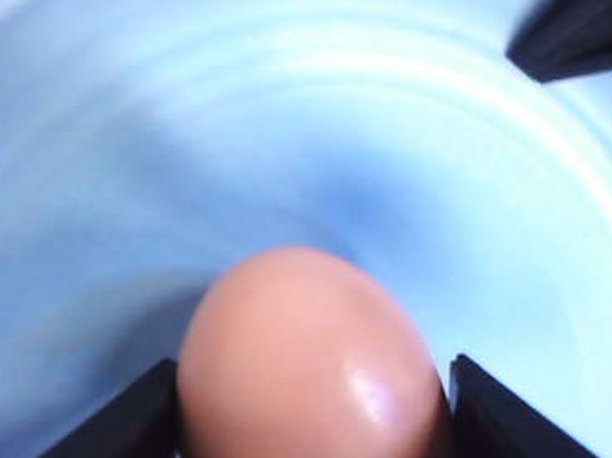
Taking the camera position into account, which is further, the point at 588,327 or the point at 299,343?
the point at 588,327

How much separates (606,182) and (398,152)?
52mm

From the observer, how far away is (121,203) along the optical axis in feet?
0.542

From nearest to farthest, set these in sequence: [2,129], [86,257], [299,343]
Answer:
[299,343], [2,129], [86,257]

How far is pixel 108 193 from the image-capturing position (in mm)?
163

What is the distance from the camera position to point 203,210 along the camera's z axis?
17.4cm

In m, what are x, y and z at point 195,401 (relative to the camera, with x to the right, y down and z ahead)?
(-0.016, 0.025, 0.111)

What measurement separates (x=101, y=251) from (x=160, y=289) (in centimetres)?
1.7

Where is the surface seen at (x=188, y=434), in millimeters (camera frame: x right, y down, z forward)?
(-17, 30, 112)

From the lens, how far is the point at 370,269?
181mm

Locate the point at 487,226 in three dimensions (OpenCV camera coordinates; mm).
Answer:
(44, -1, 182)

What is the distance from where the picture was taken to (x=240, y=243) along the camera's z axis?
17.9cm

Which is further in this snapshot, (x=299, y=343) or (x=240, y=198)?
(x=240, y=198)

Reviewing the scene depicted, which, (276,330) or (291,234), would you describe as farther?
(291,234)

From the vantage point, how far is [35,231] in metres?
0.158

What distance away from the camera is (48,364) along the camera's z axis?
16.8cm

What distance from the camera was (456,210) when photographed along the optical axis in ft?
0.595

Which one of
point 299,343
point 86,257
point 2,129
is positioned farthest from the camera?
point 86,257

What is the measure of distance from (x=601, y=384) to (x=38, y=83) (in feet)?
0.476

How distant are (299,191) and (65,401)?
2.78 inches

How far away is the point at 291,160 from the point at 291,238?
0.76 inches

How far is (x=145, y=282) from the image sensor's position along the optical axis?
0.571ft
